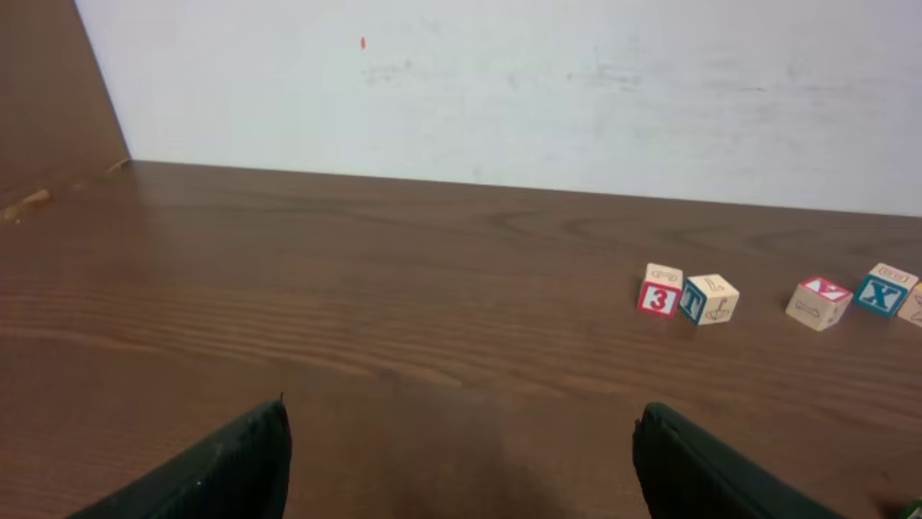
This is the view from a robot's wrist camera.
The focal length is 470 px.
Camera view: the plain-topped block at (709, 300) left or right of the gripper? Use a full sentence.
Aligning the TCP with the plain-topped block at (709, 300) requires a shift to the right.

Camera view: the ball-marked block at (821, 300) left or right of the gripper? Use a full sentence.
Aligning the TCP with the ball-marked block at (821, 300) requires a shift to the right.

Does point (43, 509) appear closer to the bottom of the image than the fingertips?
Yes.

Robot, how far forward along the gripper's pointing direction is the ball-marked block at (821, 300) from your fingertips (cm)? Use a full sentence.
The forward distance from the fingertips along the tool axis to the ball-marked block at (821, 300) is 25.5 cm.

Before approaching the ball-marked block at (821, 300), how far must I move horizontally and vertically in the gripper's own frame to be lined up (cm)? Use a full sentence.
The alignment correction needed for the ball-marked block at (821, 300) in gripper coordinates is 29.2 cm to the right and 12.3 cm down.

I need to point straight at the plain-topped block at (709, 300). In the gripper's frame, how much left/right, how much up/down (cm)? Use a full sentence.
Aligning the claw with the plain-topped block at (709, 300) in the gripper's own frame takes 19.8 cm to the right and 12.1 cm down.

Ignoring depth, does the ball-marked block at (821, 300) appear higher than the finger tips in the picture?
Yes.

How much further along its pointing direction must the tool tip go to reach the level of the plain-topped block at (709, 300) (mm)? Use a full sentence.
Ignoring sideways offset, the plain-topped block at (709, 300) is ahead of the fingertips along the tool axis by 252 mm.

